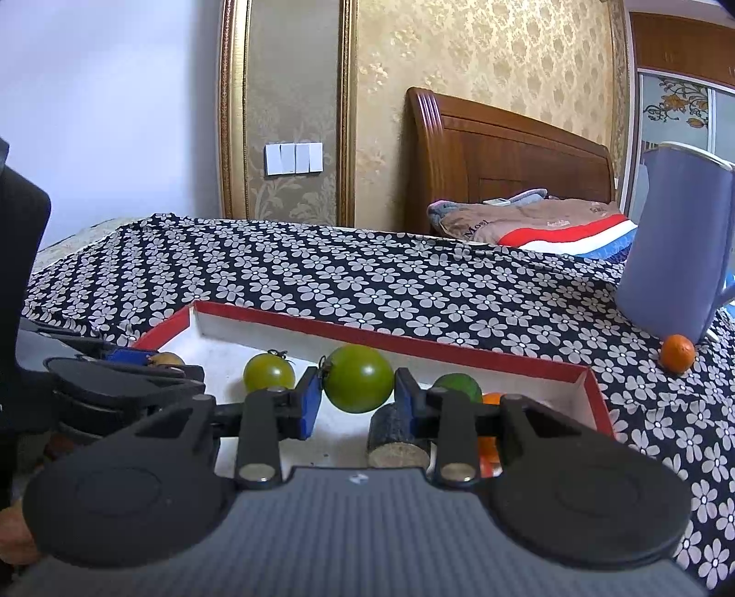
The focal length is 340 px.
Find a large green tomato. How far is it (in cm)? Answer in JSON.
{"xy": [358, 385], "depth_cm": 13.3}
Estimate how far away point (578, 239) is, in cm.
104.1
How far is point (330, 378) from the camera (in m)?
0.14
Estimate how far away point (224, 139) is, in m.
0.81
